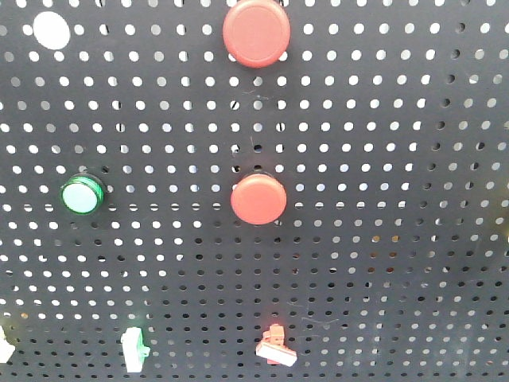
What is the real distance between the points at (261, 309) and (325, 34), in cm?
23.0
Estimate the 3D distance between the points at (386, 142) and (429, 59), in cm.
6.0
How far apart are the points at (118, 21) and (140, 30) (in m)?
0.014
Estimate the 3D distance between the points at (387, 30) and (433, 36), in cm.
3.0
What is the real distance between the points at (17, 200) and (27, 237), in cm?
3.3
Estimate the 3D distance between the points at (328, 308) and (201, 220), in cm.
14.1
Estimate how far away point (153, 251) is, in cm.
31.7
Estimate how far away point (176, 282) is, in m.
0.330
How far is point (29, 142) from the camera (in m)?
0.276
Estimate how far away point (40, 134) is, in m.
0.273
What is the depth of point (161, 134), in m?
0.273
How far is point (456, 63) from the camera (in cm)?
25.6
